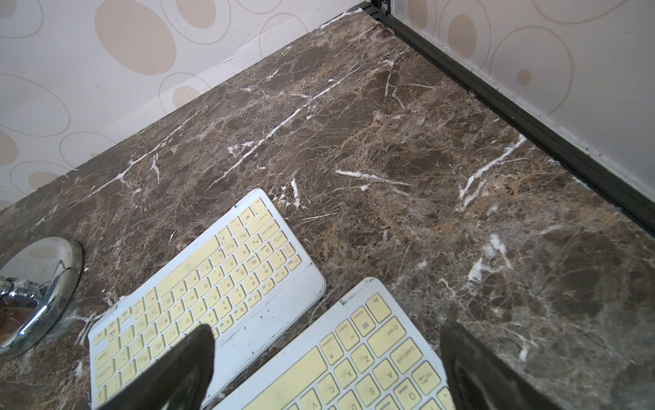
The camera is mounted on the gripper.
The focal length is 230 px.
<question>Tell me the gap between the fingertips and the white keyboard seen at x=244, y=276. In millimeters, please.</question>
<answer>Estimated at 166 millimeters.</answer>
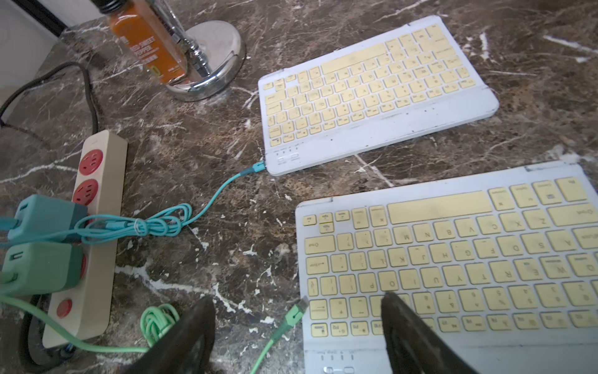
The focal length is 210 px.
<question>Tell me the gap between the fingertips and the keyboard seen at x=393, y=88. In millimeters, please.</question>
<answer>Estimated at 240 millimeters.</answer>
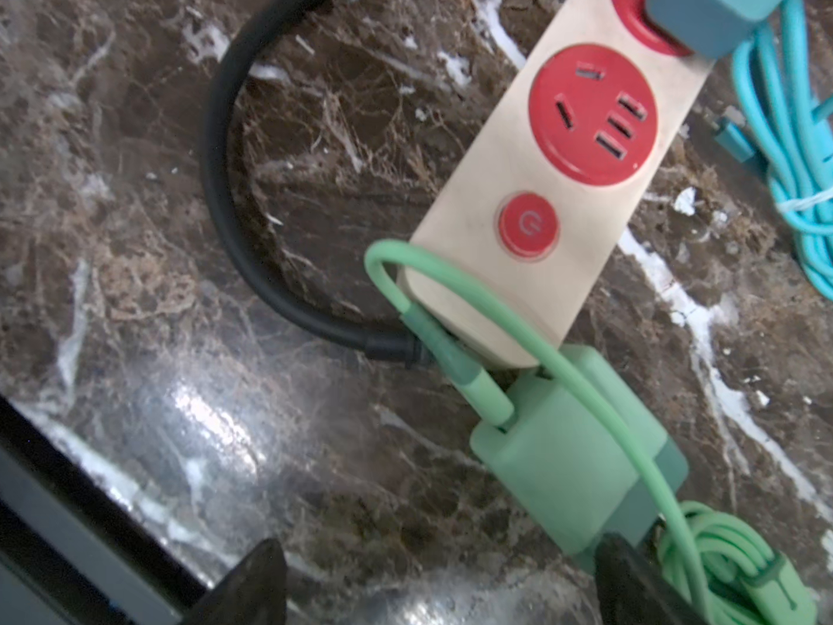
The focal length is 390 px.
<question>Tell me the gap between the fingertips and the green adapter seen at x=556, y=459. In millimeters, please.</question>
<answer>Estimated at 36 millimeters.</answer>
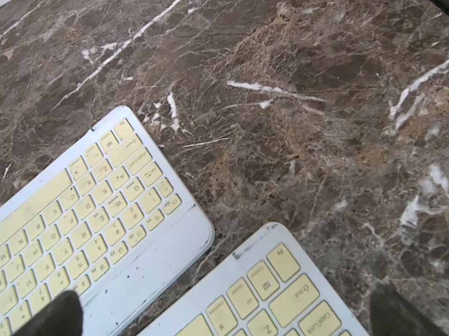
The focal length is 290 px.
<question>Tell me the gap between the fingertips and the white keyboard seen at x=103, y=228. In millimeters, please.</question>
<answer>Estimated at 161 millimeters.</answer>
